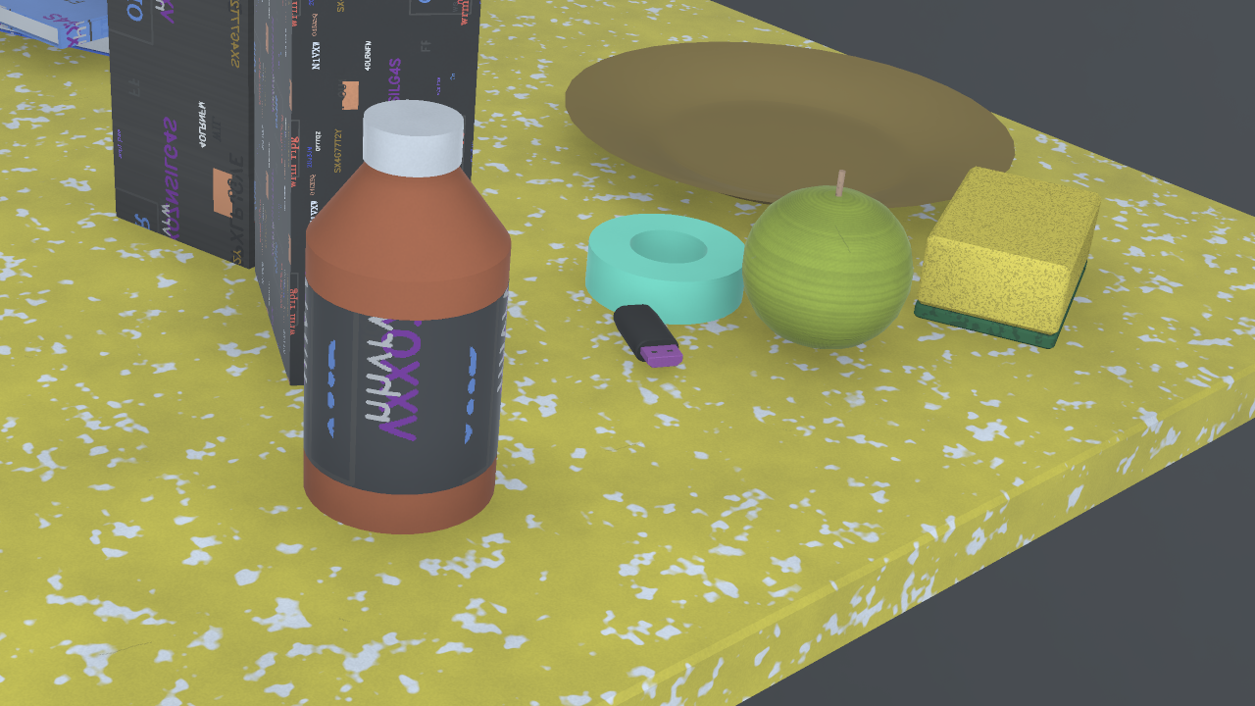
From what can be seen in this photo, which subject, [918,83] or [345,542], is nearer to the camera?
[345,542]

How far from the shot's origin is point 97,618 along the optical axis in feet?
1.759

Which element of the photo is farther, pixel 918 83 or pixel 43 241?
pixel 918 83

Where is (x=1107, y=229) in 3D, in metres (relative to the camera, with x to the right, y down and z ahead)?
(0.224, -0.057, 0.862)

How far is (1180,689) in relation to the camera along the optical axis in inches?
51.16

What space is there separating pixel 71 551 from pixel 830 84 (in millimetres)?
533

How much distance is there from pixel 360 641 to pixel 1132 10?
820 mm

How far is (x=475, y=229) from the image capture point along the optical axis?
55.9 centimetres

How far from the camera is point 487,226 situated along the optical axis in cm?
56.4

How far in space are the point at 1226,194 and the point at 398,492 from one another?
75.7cm

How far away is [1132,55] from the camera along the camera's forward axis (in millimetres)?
1194

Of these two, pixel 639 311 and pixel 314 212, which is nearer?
pixel 314 212

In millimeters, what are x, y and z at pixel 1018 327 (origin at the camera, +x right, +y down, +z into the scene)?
(158, -10, 747)

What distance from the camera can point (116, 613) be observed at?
21.22 inches

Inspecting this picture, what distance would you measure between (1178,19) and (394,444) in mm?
763

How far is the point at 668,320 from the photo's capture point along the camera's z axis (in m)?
0.734

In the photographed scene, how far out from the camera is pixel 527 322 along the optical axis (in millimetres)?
726
